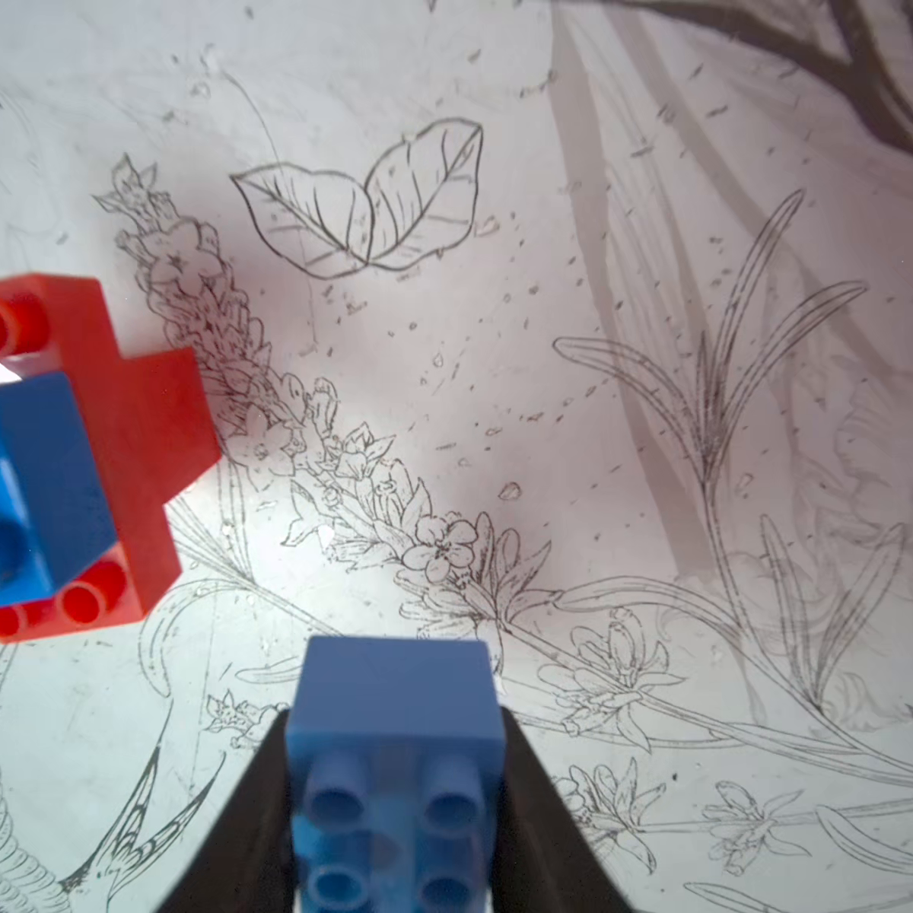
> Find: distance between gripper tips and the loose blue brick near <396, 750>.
~0.024 m
